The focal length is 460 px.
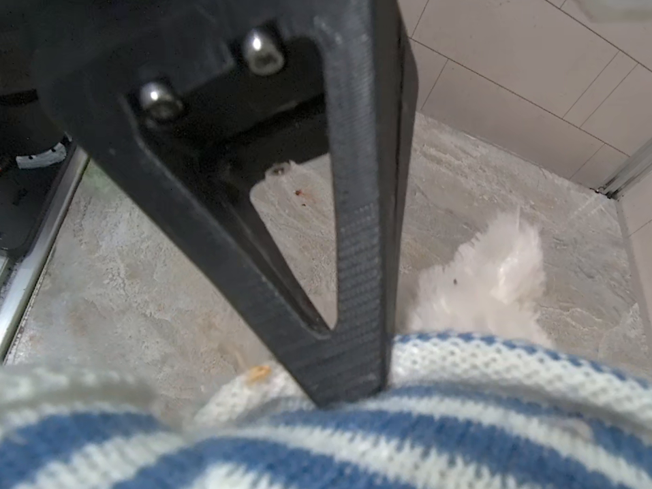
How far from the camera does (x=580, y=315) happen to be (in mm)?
563

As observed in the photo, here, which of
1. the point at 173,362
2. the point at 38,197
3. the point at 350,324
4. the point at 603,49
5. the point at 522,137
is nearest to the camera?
the point at 350,324

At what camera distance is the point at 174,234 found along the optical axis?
9.6cm

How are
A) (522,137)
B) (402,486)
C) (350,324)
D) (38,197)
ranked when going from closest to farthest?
(402,486) → (350,324) → (38,197) → (522,137)

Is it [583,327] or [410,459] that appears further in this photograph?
[583,327]

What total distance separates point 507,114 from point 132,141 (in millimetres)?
730

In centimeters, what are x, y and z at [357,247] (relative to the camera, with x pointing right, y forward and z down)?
(0.6, 8.7, 0.1)

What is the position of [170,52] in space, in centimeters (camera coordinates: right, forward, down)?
(-2.5, 9.4, -3.0)

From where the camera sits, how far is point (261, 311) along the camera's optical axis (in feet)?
0.30

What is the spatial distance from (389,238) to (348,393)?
28mm

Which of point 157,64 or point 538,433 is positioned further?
point 157,64

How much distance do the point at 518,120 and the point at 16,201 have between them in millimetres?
640

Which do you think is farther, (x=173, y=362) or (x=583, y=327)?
(x=583, y=327)

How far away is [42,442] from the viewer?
7.0 centimetres

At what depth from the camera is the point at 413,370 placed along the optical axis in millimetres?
83

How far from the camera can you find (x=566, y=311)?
0.56 meters

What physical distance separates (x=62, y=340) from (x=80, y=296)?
0.115 ft

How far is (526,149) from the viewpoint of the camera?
0.76 metres

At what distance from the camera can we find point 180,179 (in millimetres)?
96

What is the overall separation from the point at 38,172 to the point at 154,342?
0.16m

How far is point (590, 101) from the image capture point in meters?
0.68

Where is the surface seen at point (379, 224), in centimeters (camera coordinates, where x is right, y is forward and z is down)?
(1.0, 8.6, -0.3)
